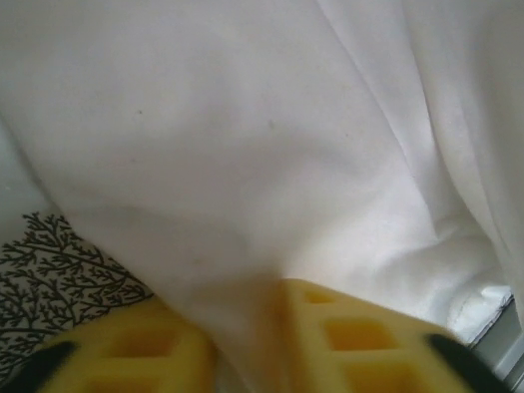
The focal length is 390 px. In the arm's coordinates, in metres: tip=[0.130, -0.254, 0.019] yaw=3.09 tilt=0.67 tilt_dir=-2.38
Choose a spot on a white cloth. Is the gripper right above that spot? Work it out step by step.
White cloth: at (254, 99)
Where the gripper would land: (250, 296)
Gap right in the image ≈ 0.006 m
Gap up in the image ≈ 0.048 m
Image right, in the arm's axes = (cos(yaw), sin(yaw)) = (cos(3.09), sin(3.09)) = (-0.999, 0.052)
Image up, in the arm's axes = (-sin(yaw), cos(yaw)) = (-0.052, -0.999)
Move = gap right × image right + gap up × image up = 0.006 × (-0.999, 0.052) + 0.048 × (-0.052, -0.999) = (-0.008, -0.048) m
New position = tip + move = (0.130, -0.254) + (-0.008, -0.048) = (0.122, -0.302) m
Distance to move = √((-0.008)² + (-0.048)²) = 0.049 m
Lined up (within 0.02 m)? 0.049 ≥ 0.02, so no
